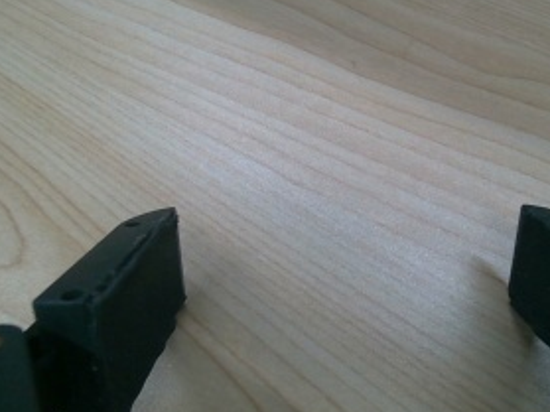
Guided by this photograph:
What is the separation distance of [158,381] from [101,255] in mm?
42

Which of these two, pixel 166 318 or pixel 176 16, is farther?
pixel 176 16

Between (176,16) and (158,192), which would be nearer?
(158,192)

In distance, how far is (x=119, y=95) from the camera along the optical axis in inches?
5.47

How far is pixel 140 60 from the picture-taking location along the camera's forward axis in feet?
0.479

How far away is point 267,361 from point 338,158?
0.058m

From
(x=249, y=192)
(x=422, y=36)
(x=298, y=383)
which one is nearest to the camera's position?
(x=298, y=383)

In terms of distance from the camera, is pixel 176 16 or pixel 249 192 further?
pixel 176 16

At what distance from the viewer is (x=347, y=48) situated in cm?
14.3

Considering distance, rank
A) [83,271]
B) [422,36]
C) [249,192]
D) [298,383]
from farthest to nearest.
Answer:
1. [422,36]
2. [249,192]
3. [298,383]
4. [83,271]

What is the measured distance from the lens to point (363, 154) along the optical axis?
0.403 ft

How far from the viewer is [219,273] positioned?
10.9 cm

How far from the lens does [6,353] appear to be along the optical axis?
0.186 ft

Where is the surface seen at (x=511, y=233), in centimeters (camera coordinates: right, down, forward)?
(6.3, 0.7, 10.8)

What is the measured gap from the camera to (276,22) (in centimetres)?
15.1

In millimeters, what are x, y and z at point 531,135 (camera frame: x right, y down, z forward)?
(77, -21, 122)

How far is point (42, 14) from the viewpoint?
0.159m

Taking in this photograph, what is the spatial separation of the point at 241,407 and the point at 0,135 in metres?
0.107

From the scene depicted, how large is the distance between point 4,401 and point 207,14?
0.139 metres

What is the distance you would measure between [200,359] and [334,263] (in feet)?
0.128

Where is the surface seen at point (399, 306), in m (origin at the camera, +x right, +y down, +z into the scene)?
(0.030, 0.024, 0.102)

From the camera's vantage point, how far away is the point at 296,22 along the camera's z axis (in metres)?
0.150
